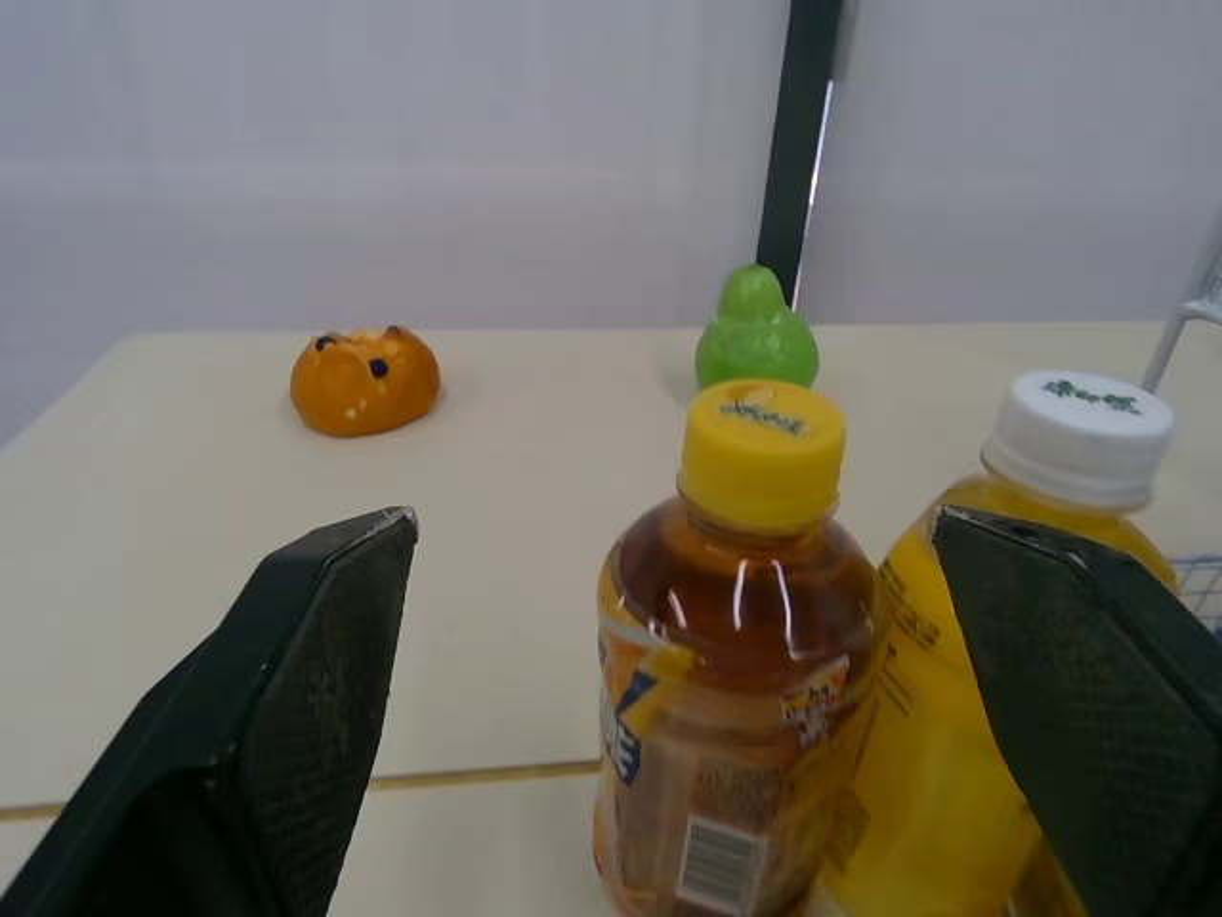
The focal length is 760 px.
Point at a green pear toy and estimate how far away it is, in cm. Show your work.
Position in the image: (757, 339)
Edge pixels: (707, 327), (805, 323)
Span in pixels = √((805 - 707)² + (327 - 323)²) = 98 px
Physical span ≈ 5.8 cm
Depth = focal length · physical span / span in pixels = 760 · 5.8 / 98 = 45.0 cm
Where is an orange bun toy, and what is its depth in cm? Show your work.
Position in the image: (363, 383)
Edge pixels: (290, 391), (438, 373)
Span in pixels = √((438 - 290)² + (391 - 373)²) = 149 px
Physical span ≈ 8.3 cm
Depth = focal length · physical span / span in pixels = 760 · 8.3 / 149 = 42.3 cm
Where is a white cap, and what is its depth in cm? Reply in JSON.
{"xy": [1079, 438], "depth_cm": 13.4}
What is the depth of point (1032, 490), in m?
0.142
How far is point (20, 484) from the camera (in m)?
0.375
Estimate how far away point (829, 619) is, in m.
0.142
